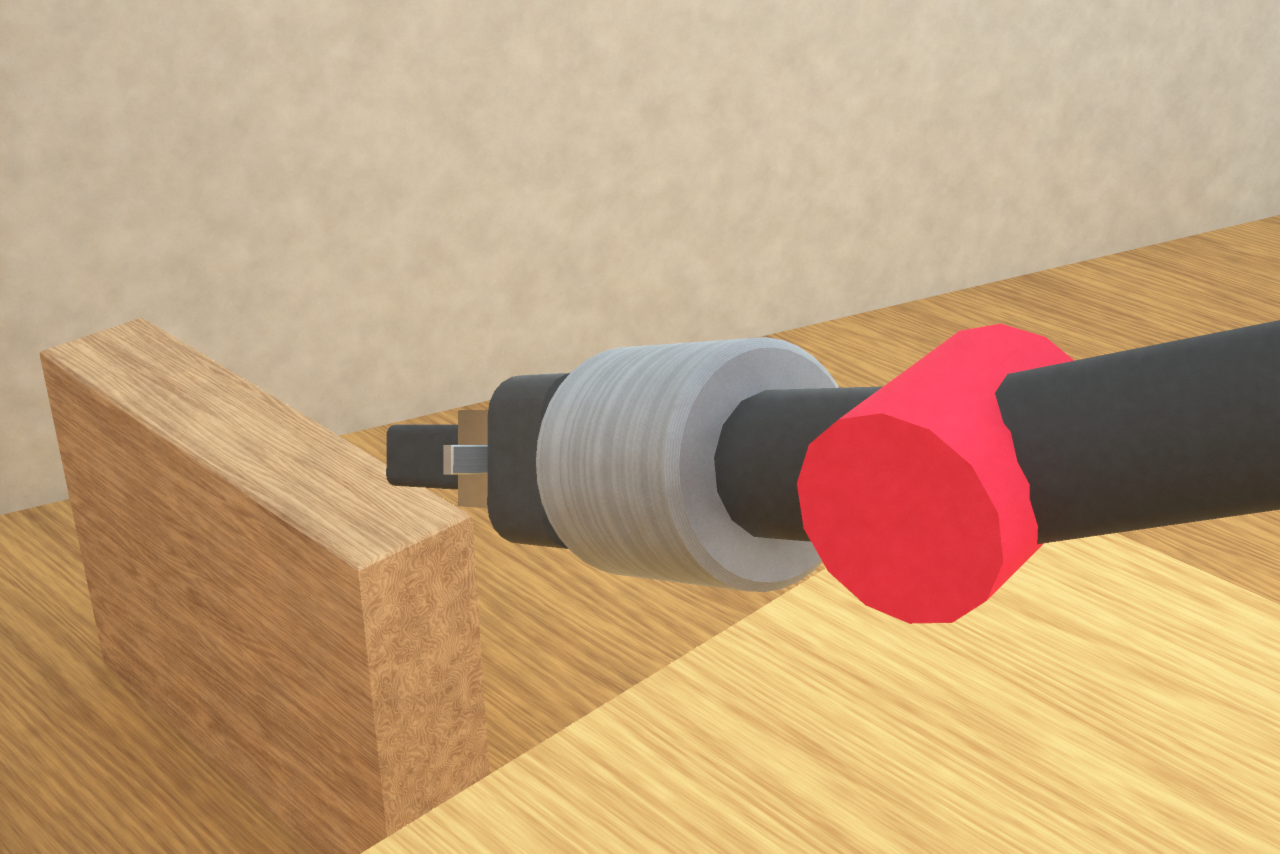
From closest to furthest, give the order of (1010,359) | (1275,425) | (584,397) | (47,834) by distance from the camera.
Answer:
(1275,425)
(1010,359)
(584,397)
(47,834)

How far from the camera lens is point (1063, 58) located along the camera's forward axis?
3.330m

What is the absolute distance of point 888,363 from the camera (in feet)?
10.425

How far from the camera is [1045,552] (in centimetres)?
114.8

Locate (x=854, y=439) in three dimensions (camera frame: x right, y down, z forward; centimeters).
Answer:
(5.0, 0.3, 37.9)

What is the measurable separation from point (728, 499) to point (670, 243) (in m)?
2.666

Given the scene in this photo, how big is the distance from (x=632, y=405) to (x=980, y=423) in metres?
0.118

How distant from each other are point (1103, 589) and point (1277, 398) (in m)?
0.792

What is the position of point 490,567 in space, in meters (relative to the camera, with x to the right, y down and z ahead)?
(-0.238, 0.223, 2.561)

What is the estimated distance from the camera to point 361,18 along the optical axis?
261.5cm

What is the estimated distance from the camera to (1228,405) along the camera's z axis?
350mm

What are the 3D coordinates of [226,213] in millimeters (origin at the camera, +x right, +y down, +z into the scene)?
(-681, -352, 2655)

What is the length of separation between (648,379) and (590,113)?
248.5 cm

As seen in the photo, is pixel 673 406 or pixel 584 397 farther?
pixel 584 397

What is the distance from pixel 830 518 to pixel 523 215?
2.563 metres

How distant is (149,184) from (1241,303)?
2.226 m

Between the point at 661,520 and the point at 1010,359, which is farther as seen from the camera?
the point at 661,520

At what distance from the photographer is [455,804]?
92.4cm

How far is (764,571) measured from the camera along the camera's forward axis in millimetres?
457

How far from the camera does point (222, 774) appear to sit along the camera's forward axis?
213.9cm

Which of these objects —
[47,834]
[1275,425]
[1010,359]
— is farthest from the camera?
[47,834]

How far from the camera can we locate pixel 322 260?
2.770 metres

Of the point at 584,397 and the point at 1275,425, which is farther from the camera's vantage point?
the point at 584,397
